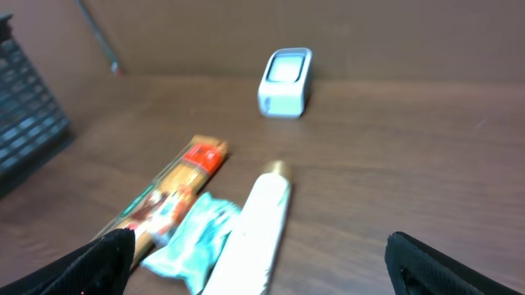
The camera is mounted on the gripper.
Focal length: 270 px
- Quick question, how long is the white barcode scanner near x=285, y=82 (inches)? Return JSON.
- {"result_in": 5.9}
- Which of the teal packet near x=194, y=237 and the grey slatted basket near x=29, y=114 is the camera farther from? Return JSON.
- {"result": "grey slatted basket"}
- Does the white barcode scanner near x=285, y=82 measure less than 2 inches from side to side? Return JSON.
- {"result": false}
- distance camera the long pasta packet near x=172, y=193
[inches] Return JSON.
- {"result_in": 14.6}
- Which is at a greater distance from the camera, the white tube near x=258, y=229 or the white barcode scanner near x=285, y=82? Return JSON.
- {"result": "white barcode scanner"}
